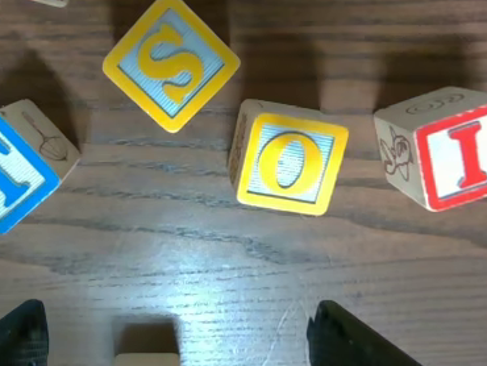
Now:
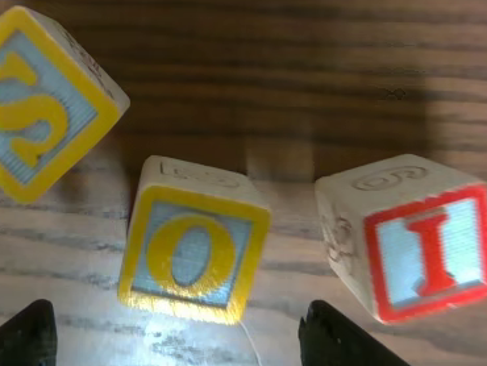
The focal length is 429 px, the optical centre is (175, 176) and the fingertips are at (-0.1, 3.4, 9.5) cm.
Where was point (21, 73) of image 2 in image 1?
[171, 37]
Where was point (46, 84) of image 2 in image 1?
[188, 45]
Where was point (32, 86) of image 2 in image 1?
[178, 46]
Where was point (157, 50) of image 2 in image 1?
[250, 17]
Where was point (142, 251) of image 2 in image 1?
[255, 163]
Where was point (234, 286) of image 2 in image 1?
[321, 187]
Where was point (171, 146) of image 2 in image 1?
[261, 91]
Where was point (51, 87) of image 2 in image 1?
[192, 47]
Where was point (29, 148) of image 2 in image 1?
[176, 91]
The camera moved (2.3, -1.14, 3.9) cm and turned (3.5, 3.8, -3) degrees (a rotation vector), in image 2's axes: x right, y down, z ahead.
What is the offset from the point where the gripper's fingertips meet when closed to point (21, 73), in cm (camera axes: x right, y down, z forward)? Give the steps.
Match in image 1: (171, 37)
Lens distortion: small
With the camera's turn undone = (171, 37) rotated by (-3.5, -3.8, 3) degrees = (149, 64)
Parallax in x = 149 - 21 = 128 px
Pixels from centre = 149 - 175 = -26 px
Depth = (focal length · move right - pixels from centre · move ahead) / parallax = (429 · 2.3 - (-26) · 3.9) / 128 = (986.7 - (-101.4)) / 128 = 1088.1 / 128 = 8.5 cm
Right of the camera = (x - centre x) · depth / focal length = (21 - 175) · 8.5 / 429 = -3.1 cm
Down from the camera = (y - centre y) · depth / focal length = (73 - 176) · 8.5 / 429 = -2.0 cm
Offset = (right, down, depth) - fingertips = (-3.1, -2.0, 8.5) - (-0.1, 3.4, 9.5) = (-3.0, -5.4, -1.0) cm
Would closing now pinch that exact spot? no
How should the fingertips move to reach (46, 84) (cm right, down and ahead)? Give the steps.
Match in image 1: (188, 45)
Lens distortion: small
With the camera's turn undone = (188, 45) rotated by (-3.5, -3.8, 3) degrees = (166, 73)
Parallax in x = 166 - 46 = 120 px
Pixels from centre = 166 - 175 = -9 px
Depth = (focal length · move right - pixels from centre · move ahead) / parallax = (429 · 2.3 - (-9) · 3.9) / 120 = (986.7 - (-35.1)) / 120 = 1021.8 / 120 = 8.5 cm
Right of the camera = (x - centre x) · depth / focal length = (46 - 175) · 8.5 / 429 = -2.6 cm
Down from the camera = (y - centre y) · depth / focal length = (84 - 176) · 8.5 / 429 = -1.8 cm
Offset = (right, down, depth) - fingertips = (-2.6, -1.8, 8.5) - (-0.1, 3.4, 9.5) = (-2.5, -5.2, -1.0) cm
Would closing now pinch that exact spot? no
